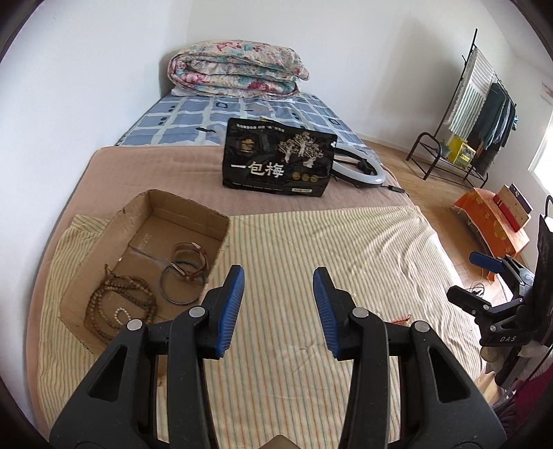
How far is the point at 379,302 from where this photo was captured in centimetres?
33.1

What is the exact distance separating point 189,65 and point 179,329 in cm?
116.5

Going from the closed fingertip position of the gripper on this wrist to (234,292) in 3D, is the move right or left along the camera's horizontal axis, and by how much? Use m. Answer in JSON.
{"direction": "left", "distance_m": 0.021}

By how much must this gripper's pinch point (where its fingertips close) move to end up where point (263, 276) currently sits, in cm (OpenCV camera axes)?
(-2.1, 5.7, 19.7)

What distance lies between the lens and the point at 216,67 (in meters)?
0.851

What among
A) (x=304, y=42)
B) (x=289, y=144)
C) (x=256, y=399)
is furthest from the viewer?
(x=304, y=42)

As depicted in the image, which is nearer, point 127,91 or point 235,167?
point 235,167

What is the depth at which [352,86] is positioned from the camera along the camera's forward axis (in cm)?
145.9

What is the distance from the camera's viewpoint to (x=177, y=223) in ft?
1.134

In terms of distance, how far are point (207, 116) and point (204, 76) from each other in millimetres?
352

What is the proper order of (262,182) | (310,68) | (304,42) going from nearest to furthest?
(262,182) < (304,42) < (310,68)

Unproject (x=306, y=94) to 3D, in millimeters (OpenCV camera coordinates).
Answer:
(218, -913, 1385)

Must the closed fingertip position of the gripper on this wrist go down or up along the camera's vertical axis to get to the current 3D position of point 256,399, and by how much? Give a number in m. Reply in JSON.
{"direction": "down", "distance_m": 0.195}

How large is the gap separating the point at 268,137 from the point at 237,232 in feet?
0.652

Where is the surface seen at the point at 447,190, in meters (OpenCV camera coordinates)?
(1.732, -0.280, 1.652)

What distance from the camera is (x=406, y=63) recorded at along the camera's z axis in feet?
4.149

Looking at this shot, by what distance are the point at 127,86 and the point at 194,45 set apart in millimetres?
463

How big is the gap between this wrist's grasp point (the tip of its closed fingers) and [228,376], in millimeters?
196

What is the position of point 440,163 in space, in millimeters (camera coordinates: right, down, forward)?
(1945, -643, 1930)

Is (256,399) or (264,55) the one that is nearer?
(256,399)

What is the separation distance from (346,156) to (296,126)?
10.70 inches

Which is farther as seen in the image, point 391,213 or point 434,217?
point 434,217

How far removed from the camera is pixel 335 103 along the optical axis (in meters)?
1.569

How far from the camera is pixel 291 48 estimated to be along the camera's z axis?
1184 mm

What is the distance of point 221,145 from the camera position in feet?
1.859

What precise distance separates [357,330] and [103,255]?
0.331 meters

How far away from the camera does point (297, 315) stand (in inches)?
11.46
